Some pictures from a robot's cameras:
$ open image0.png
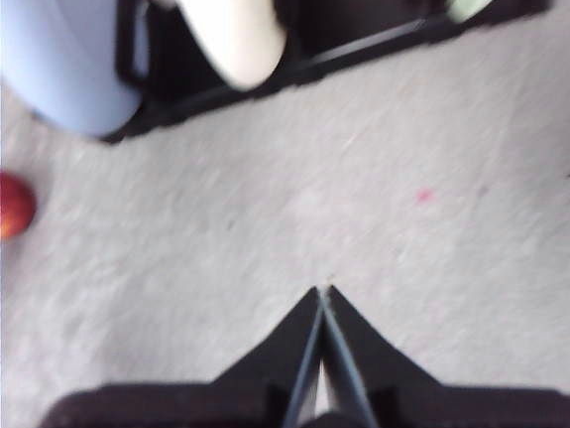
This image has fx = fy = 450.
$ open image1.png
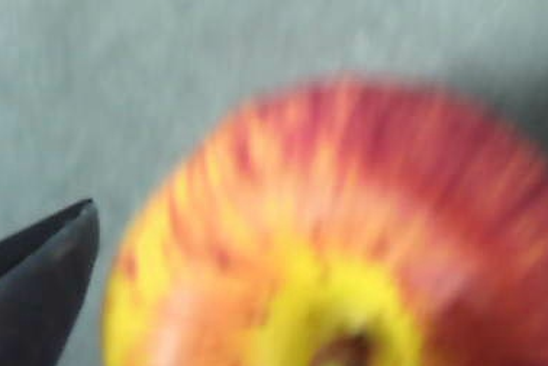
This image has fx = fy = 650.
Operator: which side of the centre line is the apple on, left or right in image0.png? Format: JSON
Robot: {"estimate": "left"}
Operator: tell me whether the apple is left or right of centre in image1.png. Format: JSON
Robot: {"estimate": "right"}
